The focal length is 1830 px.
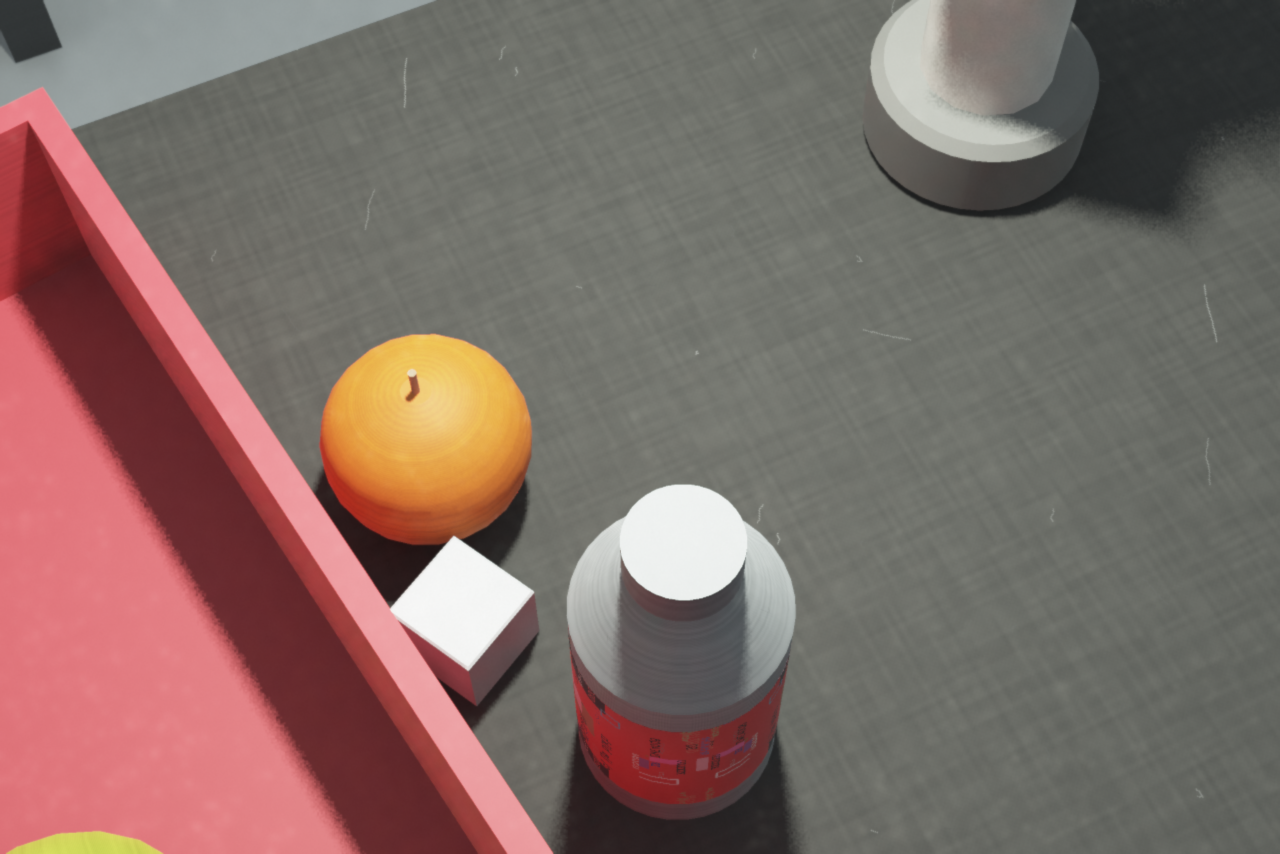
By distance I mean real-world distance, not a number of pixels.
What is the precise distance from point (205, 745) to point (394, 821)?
0.201 ft

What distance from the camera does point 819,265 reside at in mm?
620

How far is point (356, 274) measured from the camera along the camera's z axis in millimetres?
619

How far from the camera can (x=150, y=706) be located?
541mm

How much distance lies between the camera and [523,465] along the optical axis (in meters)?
0.546

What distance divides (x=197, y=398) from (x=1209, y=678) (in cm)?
31.3

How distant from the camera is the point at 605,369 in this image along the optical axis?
0.600m

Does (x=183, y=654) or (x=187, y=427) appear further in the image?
(x=187, y=427)

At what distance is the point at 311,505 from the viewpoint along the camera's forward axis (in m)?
0.493

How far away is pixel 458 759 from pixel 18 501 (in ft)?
0.651

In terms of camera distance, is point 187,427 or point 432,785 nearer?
point 432,785

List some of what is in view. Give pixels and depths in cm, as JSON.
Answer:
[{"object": "block", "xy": [467, 619], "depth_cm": 52.5}]

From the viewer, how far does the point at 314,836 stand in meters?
0.522

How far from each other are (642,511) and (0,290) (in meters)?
0.280

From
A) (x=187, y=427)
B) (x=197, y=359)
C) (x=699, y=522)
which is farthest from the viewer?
(x=187, y=427)

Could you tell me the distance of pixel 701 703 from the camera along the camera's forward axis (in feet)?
1.475

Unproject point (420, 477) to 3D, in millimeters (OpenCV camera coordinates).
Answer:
(-63, 14, 525)

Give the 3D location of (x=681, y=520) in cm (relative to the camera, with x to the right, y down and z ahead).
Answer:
(1.0, 2.2, 43.4)
